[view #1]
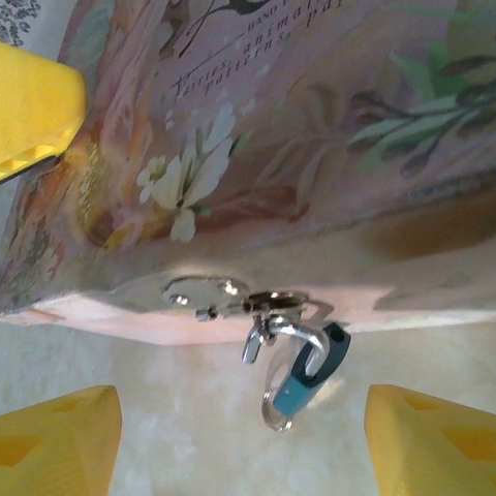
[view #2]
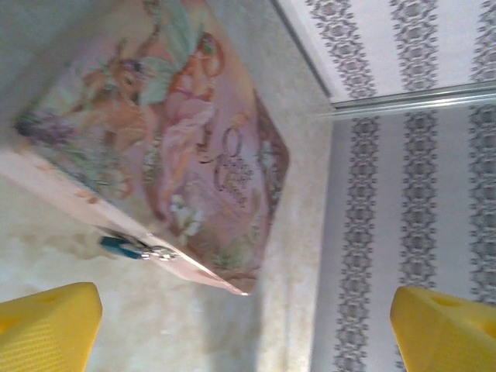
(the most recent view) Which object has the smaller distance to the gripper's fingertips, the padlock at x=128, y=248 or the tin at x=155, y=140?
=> the tin
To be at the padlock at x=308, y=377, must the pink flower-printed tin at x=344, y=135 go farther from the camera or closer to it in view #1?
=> farther
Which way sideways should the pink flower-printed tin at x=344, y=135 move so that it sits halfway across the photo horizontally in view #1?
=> left
